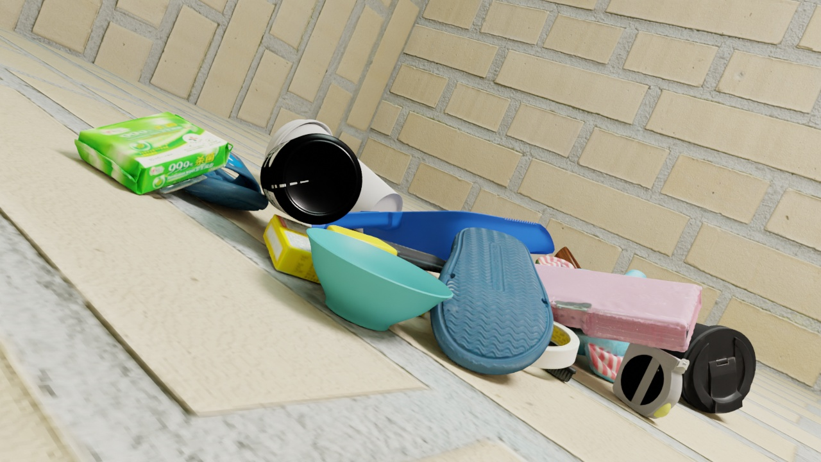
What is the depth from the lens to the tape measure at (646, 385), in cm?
56.3
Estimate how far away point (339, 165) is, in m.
0.869
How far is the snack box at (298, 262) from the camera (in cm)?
54.0
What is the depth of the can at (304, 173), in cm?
57.2
